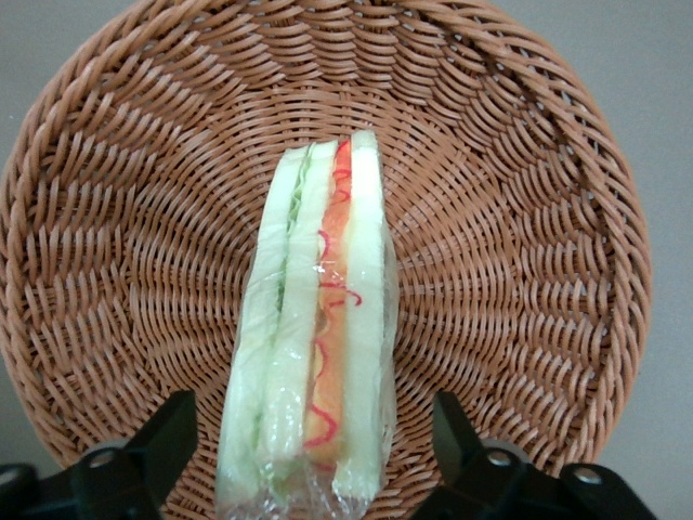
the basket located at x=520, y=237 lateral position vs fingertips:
10 centimetres right.
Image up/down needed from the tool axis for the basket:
Up.
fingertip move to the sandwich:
0 centimetres right, then 3 centimetres up, then 3 centimetres back.
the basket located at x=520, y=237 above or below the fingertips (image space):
Above.
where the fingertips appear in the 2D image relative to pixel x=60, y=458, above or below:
Above.
